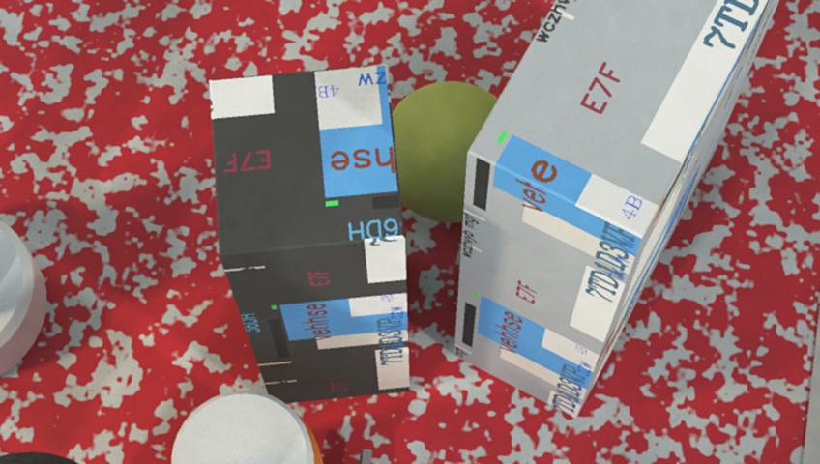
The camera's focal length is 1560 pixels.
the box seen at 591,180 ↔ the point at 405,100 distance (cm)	23
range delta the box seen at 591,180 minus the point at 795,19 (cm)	-29
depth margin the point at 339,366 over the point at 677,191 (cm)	9
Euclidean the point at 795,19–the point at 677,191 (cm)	25
